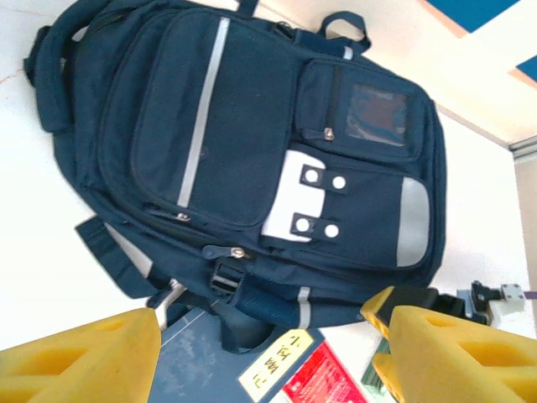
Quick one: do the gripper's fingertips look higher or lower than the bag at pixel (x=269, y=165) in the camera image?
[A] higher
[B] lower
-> B
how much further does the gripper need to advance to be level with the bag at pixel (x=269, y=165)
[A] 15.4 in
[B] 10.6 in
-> B
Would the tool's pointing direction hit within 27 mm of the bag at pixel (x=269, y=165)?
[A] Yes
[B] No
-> B
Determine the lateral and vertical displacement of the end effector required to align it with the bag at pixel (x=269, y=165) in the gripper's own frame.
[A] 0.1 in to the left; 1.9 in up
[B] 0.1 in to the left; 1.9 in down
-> B
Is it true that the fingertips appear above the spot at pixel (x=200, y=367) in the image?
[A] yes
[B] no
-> A
